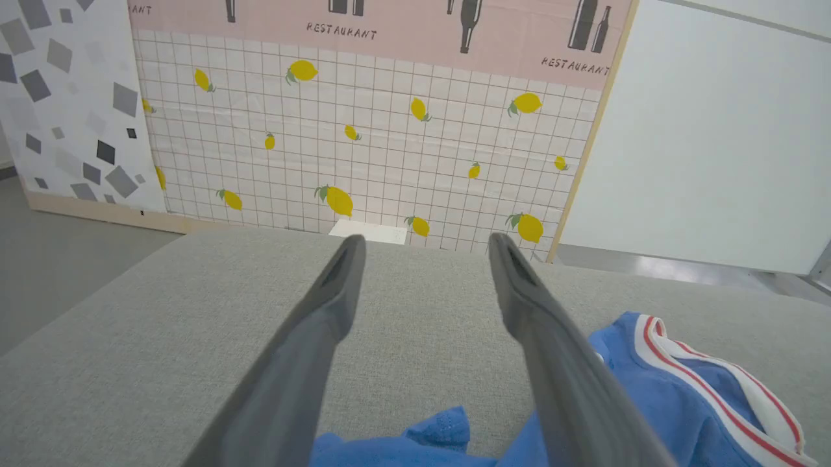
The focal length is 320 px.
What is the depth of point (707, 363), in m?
0.241
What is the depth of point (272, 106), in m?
0.858
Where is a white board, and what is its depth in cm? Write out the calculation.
Location: (705, 189)
Endpoints: (691, 259), (748, 22)
Span in pixels = sqrt((748 - 691)**2 + (259 - 22)**2) = 244 px
True span ~ 79.7 cm
Depth = focal length * true span / span in pixels = 320 * 79.7 / 244 = 104.5 cm
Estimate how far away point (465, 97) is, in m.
0.825
